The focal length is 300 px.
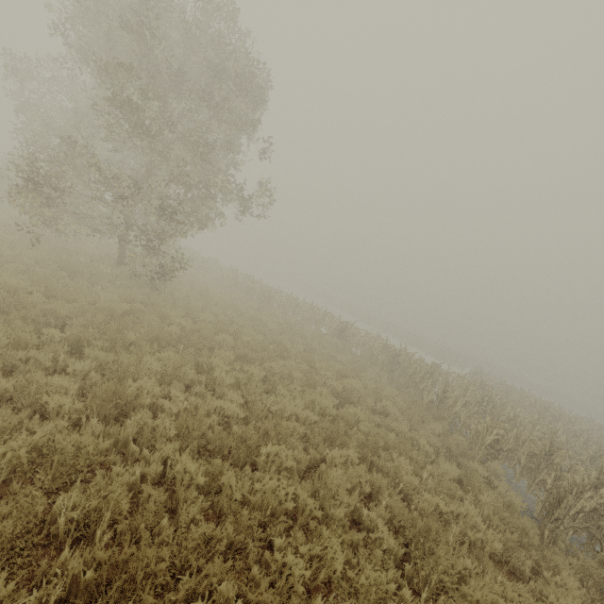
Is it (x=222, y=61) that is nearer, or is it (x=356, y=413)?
(x=356, y=413)

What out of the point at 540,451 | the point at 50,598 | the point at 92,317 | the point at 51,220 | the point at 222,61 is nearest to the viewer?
the point at 50,598

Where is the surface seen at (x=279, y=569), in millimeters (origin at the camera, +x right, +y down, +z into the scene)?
(-272, 3281, 3703)

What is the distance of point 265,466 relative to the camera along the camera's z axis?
17.3 feet

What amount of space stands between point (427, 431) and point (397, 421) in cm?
92

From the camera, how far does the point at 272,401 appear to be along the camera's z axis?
24.7 feet

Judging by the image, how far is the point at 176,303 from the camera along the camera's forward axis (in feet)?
42.1

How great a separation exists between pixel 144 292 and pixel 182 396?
7.55 m

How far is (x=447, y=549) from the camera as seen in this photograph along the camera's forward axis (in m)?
4.48

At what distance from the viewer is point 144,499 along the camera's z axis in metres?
3.75

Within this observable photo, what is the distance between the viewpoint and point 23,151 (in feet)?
41.1

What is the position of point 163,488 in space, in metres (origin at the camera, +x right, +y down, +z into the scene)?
(-1.97, 2.66, 4.30)

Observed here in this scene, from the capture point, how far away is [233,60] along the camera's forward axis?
39.9ft

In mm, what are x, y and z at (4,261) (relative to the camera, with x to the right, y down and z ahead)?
(-9497, -1279, 9633)

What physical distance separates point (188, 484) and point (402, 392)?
10.8 m

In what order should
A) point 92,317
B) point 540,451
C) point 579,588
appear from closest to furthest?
point 579,588 → point 92,317 → point 540,451

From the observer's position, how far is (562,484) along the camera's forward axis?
7648 millimetres

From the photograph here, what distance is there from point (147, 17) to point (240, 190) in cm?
669

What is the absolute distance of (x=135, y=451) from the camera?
14.7 ft

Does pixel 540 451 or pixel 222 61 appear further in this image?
pixel 222 61

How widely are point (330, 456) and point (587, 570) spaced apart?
5105 mm

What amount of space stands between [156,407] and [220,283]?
19.3 meters
